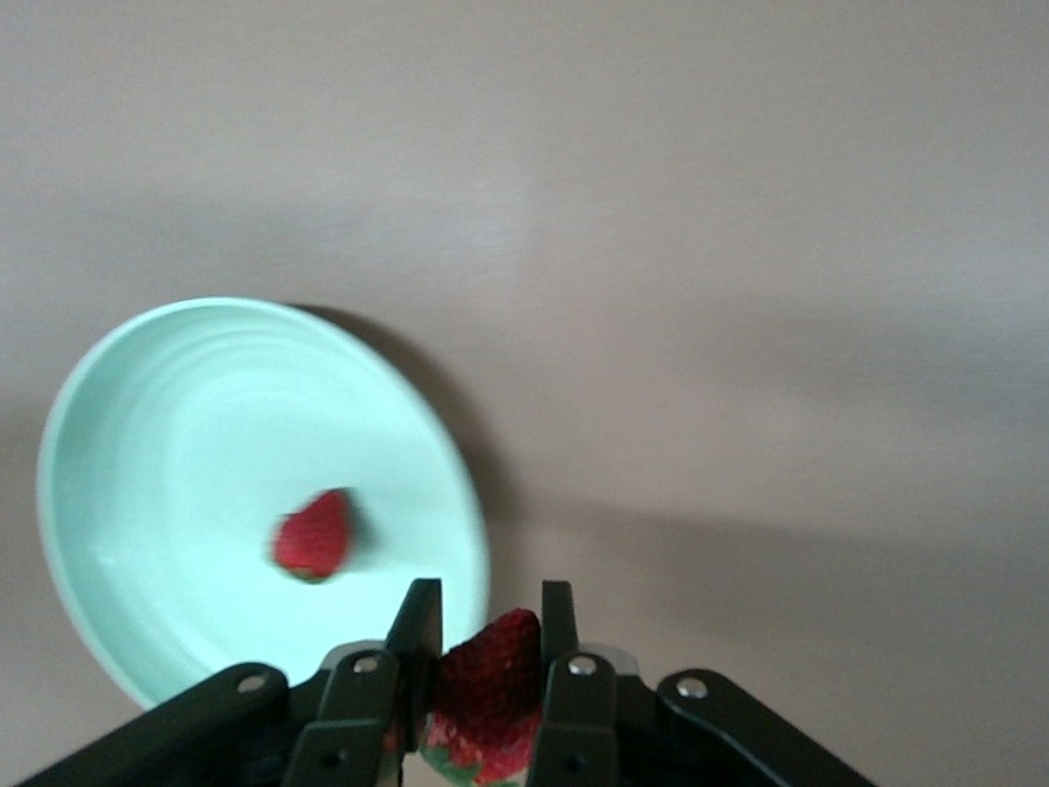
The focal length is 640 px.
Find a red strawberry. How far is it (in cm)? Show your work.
Pixel: (315, 536)
Opposite edges: (280, 565), (351, 518)
Apparent size = sqrt((351 - 280)^2 + (565 - 518)^2) = 85 px
Physical size: about 3.2 cm
Depth = focal length * physical size / apparent size = 640 * 3.2 / 85 = 24.1 cm
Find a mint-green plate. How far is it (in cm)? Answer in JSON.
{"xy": [217, 410], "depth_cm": 27.0}
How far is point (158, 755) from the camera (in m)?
0.091
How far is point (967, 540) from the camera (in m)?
0.217
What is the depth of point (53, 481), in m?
0.273
